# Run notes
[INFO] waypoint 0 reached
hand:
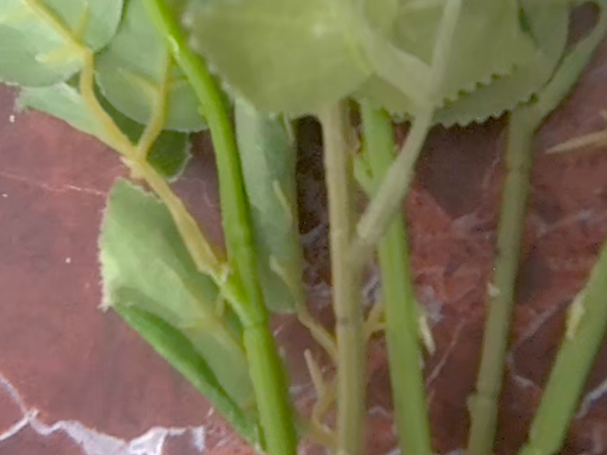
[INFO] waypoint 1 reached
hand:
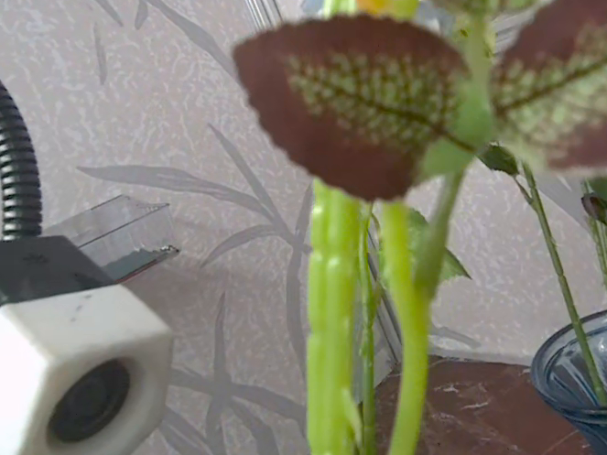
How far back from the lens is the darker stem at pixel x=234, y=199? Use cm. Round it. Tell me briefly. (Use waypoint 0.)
Approximately 11 cm.
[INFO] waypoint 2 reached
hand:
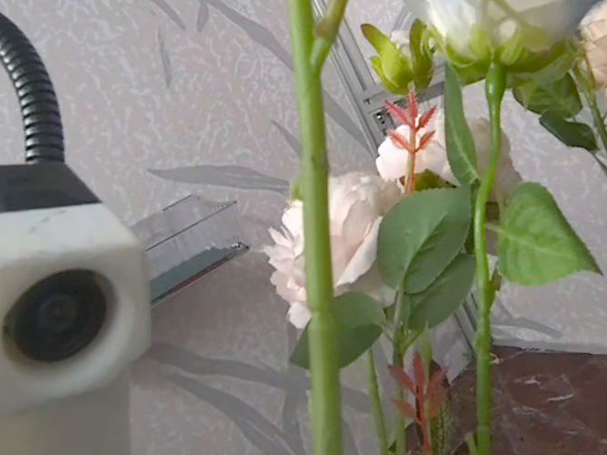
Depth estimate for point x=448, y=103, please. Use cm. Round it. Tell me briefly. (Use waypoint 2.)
Somewhere near 26 cm.
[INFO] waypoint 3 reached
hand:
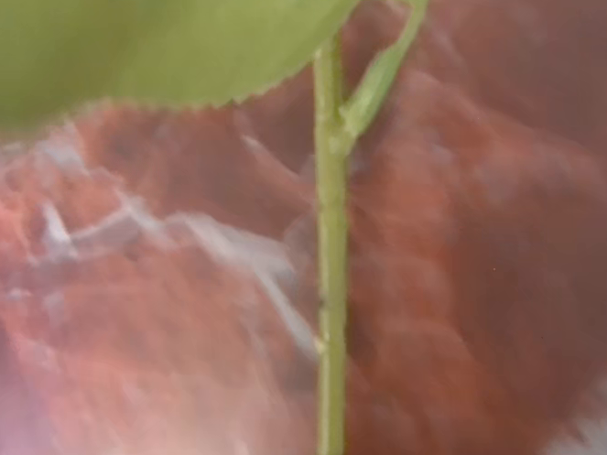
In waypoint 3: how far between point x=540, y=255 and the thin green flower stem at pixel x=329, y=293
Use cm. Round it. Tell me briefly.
Estimated: 3 cm.
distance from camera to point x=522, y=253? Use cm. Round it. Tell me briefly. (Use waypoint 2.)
22 cm or so.
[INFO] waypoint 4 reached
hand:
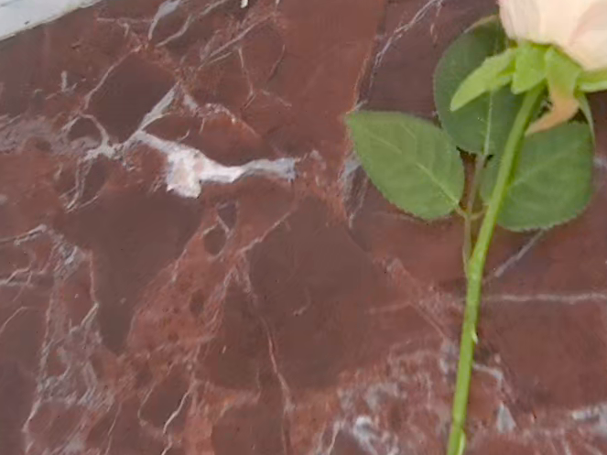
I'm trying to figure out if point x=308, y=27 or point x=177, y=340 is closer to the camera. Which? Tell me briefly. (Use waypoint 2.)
Point x=308, y=27 is closer to the camera.
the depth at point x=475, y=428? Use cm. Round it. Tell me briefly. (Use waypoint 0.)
Looks like 11 cm.
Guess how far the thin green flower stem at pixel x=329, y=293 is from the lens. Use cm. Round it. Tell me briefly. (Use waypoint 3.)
Approximately 10 cm.
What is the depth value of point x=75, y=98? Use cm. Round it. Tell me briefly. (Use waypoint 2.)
Approximately 74 cm.
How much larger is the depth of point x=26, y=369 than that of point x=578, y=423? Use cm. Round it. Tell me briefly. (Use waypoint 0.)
By about 4 cm.
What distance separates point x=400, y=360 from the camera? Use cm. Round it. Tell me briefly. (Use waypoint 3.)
Somewhere near 10 cm.
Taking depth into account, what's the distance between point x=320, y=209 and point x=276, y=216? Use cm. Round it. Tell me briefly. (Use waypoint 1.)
84 cm or so.
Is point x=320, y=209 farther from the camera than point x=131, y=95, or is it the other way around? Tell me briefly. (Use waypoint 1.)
It's point x=131, y=95.
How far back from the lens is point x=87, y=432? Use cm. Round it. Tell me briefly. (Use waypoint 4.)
Close to 27 cm.
